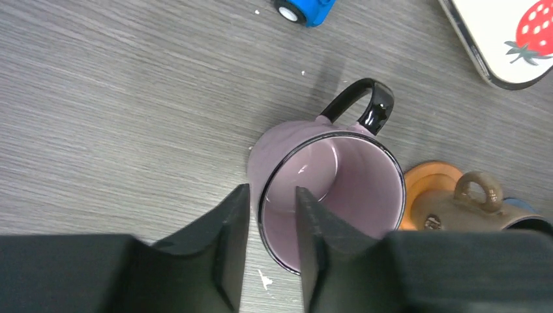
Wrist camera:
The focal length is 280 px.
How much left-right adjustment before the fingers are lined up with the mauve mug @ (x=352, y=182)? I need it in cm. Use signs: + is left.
-6

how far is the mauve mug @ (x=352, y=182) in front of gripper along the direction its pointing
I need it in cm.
4

